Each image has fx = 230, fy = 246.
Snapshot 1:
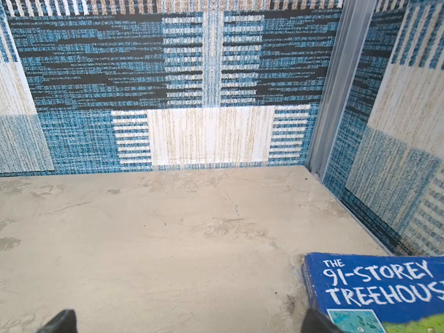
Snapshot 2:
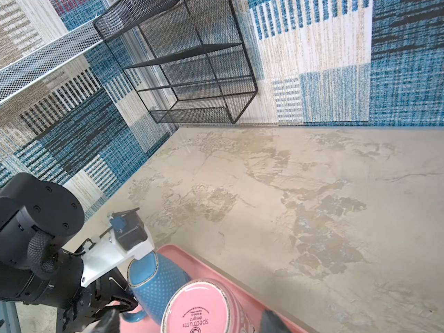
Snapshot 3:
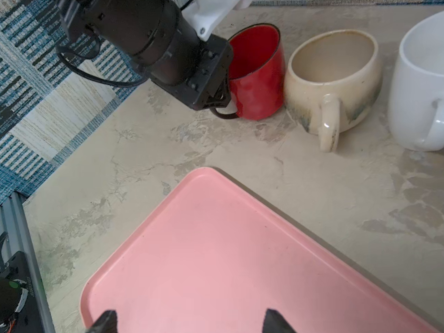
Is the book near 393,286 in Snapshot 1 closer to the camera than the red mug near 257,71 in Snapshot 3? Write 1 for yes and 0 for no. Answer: 1
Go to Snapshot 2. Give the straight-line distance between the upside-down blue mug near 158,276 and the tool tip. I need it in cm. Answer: About 22.1 cm.
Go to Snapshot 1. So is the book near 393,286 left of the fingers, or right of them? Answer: Right.
